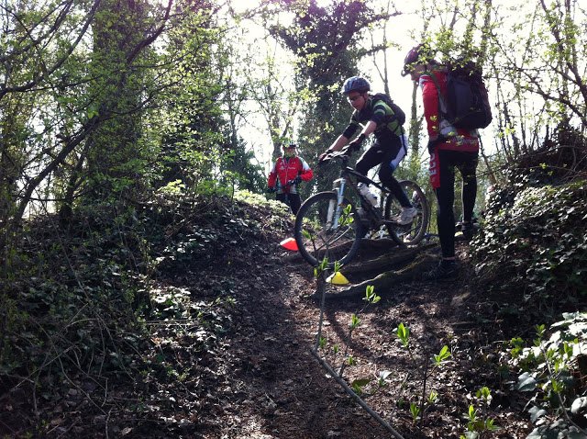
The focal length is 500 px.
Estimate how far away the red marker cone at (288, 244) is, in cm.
673.4
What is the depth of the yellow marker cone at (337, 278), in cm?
416.0
